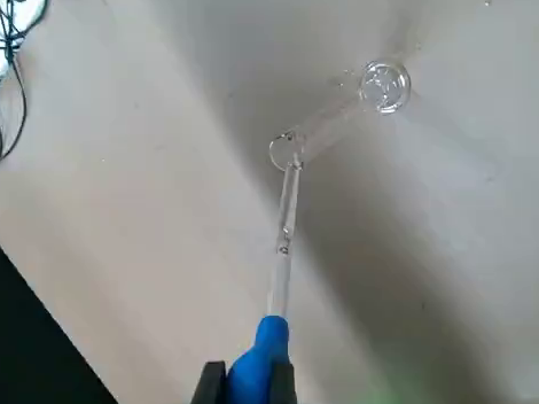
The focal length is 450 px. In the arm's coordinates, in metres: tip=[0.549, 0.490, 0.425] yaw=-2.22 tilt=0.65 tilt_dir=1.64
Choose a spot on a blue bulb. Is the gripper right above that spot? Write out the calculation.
Blue bulb: pixel (255, 391)
Where the gripper would land: (284, 341)
Error right in the picture ≈ 0.008 m, ignoring height (the point only appears left of the landing spot because of the viewpoint)
Error up in the picture ≈ 0.010 m, ignoring height (the point only appears below the landing spot because of the viewpoint)
Picture right, in the arm's axes = (cos(yaw), sin(yaw)) = (cos(-2.22), sin(-2.22)) = (-0.605, -0.797)
Picture up, in the arm's axes = (-sin(yaw), cos(yaw)) = (0.797, -0.605)
Move = error right × picture right + error up × picture up = 0.008 × (-0.605, -0.797) + 0.010 × (0.797, -0.605) = (0.003, -0.012) m
Goal = tip + move = (0.549, 0.490) + (0.003, -0.012) = (0.552, 0.478) m
Length of the move = √(0.003² + (-0.012)²) = 0.012 m
Lined up (within 0.02 m)? 0.012 < 0.02, so yes
